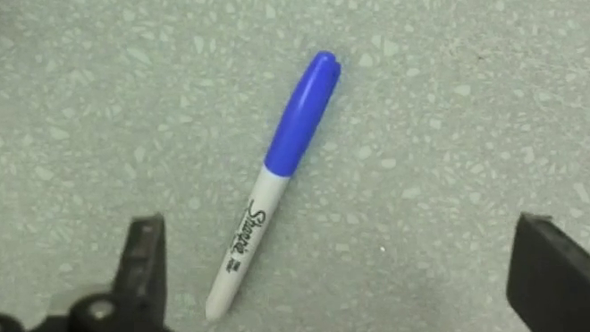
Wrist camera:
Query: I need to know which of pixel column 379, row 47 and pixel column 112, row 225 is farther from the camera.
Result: pixel column 112, row 225
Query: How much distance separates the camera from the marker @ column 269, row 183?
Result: 265 mm
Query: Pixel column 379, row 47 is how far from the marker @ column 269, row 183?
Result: 68 mm
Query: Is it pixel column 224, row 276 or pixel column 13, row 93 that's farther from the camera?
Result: pixel column 224, row 276
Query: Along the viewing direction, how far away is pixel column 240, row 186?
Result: 274 mm
